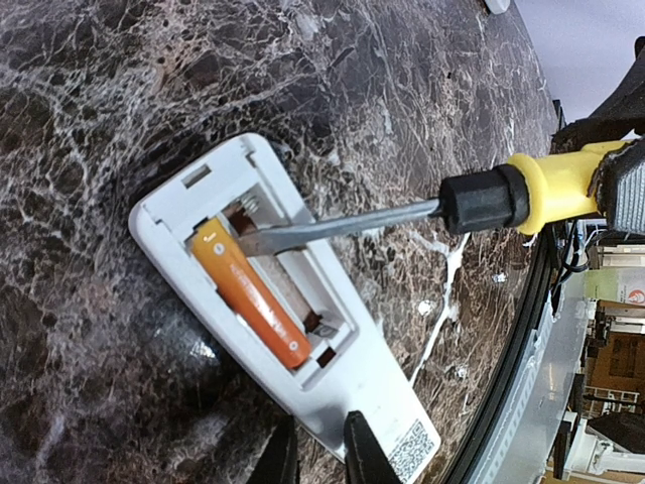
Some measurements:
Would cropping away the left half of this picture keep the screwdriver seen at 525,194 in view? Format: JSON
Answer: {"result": "yes"}
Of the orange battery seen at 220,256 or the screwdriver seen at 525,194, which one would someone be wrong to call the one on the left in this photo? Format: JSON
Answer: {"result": "the screwdriver"}
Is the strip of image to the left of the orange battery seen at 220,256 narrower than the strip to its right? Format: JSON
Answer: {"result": "yes"}
